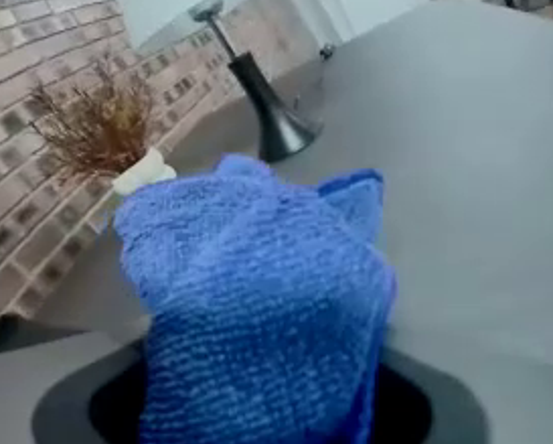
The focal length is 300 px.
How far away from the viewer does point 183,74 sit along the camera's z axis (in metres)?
1.051

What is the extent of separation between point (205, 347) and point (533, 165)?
0.713ft

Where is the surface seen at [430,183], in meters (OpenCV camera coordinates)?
(0.114, -0.026, 0.214)

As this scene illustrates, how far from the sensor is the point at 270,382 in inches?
3.06

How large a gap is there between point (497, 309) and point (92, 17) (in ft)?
3.637

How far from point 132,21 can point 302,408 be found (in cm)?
34.0

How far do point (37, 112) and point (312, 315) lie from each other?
79.0 centimetres

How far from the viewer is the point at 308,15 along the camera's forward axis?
280.4 cm

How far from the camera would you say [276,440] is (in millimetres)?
75

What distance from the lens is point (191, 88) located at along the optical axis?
1081 mm

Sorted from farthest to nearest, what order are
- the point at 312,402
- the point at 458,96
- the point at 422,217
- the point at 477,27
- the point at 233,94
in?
the point at 233,94
the point at 477,27
the point at 458,96
the point at 422,217
the point at 312,402

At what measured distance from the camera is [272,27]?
196.4cm

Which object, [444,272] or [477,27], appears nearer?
[444,272]

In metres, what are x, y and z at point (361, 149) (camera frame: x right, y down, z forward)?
(0.088, -0.072, 0.301)

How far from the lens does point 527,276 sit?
0.131 meters

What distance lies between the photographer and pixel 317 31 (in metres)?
2.914

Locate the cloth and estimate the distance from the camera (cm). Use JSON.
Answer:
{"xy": [254, 339], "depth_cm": 7.7}

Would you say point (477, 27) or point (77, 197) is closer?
point (477, 27)
